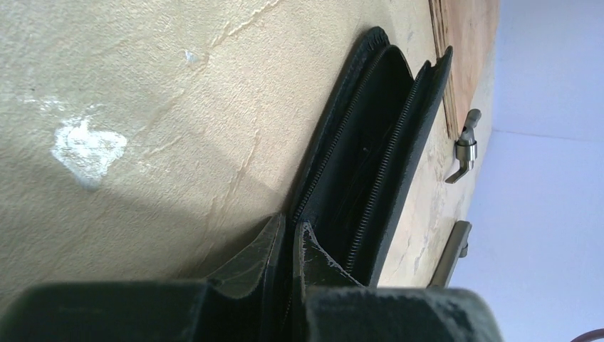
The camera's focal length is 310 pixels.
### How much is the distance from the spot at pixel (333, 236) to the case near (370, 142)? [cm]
My estimate is 6.3 cm.

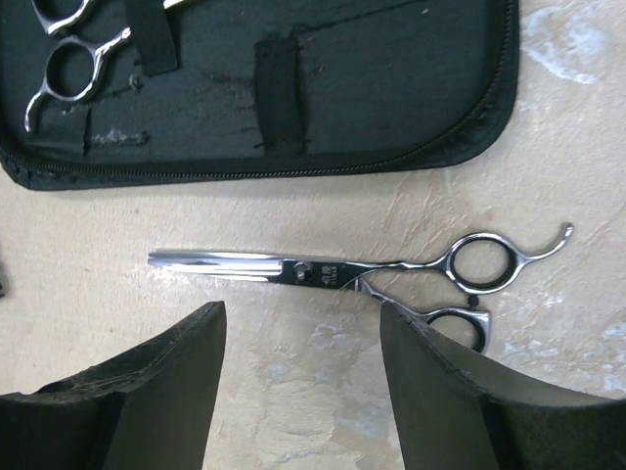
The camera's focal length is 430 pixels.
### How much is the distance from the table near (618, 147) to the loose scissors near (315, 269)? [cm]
My estimate is 11.5 cm.

